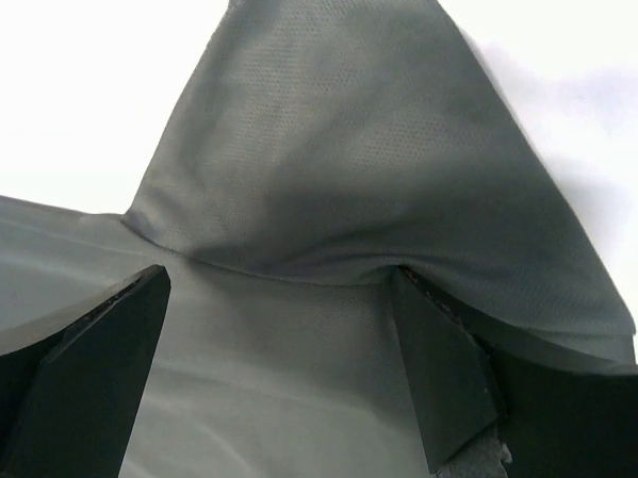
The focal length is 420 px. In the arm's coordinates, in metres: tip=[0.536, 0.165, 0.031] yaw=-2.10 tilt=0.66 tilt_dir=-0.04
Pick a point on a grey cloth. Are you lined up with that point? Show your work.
Grey cloth: pixel (341, 147)
Where the gripper would land if lowered straight down: (288, 266)
Error right in the image ~ 0.021 m
Error up in the image ~ 0.047 m
Image right, in the arm's axes = (cos(yaw), sin(yaw)) = (cos(-2.10), sin(-2.10)) = (-0.505, -0.863)
Image up, in the arm's axes = (-sin(yaw), cos(yaw)) = (0.863, -0.505)
Move = error right * image right + error up * image up = 0.021 * (-0.505, -0.863) + 0.047 * (0.863, -0.505) = (0.030, -0.042) m
Target = tip + move = (0.536, 0.165) + (0.030, -0.042) = (0.566, 0.123) m
Distance to move = sqrt(0.030**2 + (-0.042)**2) = 0.052 m
Lined up (within 0.02 m)? 0.052 >= 0.02, so no
